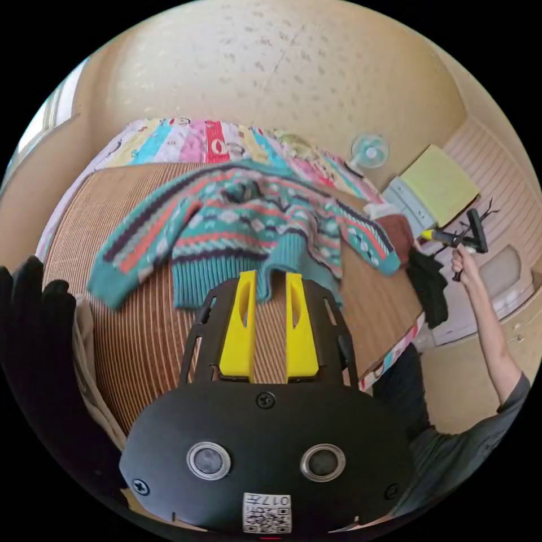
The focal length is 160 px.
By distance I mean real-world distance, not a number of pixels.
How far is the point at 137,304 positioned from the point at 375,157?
6.782 feet

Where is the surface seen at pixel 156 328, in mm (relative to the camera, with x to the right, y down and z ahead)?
(-232, 100, 255)

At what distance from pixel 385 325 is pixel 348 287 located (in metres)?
0.21

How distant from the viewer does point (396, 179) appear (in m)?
1.81

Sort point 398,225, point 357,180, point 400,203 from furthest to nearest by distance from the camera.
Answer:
point 400,203, point 357,180, point 398,225

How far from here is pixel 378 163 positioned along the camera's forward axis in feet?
3.99

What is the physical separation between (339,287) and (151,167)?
0.86 metres

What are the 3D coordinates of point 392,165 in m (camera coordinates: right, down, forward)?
(1.771, -1.661, 1.625)

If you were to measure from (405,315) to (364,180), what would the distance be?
1.55 metres

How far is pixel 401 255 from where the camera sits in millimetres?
743

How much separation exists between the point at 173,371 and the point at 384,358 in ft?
1.87

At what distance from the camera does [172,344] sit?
255 millimetres

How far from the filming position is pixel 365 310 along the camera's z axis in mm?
466

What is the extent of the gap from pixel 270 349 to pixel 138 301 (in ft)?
0.98

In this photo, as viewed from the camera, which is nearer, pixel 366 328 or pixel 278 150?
pixel 366 328

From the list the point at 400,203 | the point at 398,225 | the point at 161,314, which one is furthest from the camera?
the point at 400,203

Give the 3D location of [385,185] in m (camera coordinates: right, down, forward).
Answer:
(1.847, -1.512, 1.988)

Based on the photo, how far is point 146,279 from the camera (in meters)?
0.29

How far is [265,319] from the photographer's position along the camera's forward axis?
0.35m

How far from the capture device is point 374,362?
37.6cm

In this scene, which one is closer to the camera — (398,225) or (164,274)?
(164,274)

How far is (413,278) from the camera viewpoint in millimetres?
748

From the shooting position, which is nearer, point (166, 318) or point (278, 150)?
point (166, 318)
